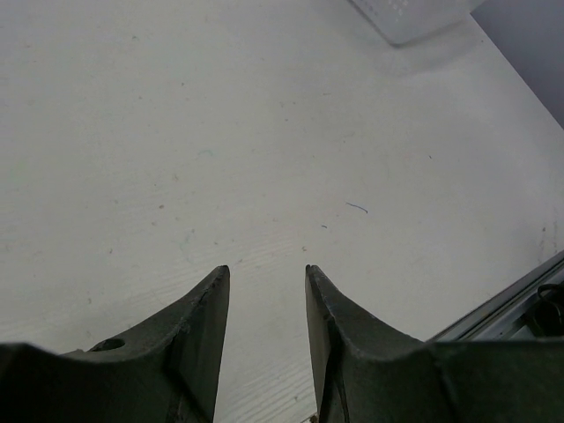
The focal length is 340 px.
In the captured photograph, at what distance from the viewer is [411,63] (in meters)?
0.474

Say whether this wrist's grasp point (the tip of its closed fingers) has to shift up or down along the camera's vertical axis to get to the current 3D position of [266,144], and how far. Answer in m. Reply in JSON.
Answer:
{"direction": "up", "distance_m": 0.092}

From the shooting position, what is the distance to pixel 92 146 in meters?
0.275

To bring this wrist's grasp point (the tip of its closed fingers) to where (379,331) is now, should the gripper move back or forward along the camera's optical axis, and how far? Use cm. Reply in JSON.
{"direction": "back", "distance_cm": 6.9}

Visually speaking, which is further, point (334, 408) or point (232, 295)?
point (232, 295)

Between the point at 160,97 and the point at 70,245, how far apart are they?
0.156 metres

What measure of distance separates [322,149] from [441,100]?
219 millimetres

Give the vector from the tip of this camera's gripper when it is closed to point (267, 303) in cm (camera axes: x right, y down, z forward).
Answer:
(-0.8, 4.5, 11.9)

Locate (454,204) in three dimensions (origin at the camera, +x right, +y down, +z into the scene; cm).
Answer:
(18.6, -1.1, 38.2)

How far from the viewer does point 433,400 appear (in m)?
0.034

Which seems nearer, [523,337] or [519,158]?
[523,337]

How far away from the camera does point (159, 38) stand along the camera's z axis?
13.66 inches

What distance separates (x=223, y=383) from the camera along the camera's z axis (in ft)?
0.767

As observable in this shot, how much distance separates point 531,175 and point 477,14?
1.230 ft

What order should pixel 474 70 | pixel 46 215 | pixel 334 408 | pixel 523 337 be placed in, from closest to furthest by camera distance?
1. pixel 334 408
2. pixel 46 215
3. pixel 523 337
4. pixel 474 70

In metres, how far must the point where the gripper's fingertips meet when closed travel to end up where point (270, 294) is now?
0.129

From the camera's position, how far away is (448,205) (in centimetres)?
37.9

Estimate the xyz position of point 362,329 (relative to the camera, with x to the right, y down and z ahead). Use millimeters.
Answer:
(18, 27, 81)

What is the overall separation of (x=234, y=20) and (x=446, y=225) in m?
0.332

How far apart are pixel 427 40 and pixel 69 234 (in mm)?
535

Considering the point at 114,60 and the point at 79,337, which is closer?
the point at 79,337

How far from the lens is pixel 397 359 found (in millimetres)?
42

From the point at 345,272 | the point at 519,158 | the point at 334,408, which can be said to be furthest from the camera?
the point at 519,158

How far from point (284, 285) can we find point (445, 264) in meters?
0.173

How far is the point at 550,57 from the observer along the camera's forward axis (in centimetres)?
56.9

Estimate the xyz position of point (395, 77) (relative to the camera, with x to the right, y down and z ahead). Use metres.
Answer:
(0.141, -0.179, 0.448)

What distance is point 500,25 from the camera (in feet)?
2.015
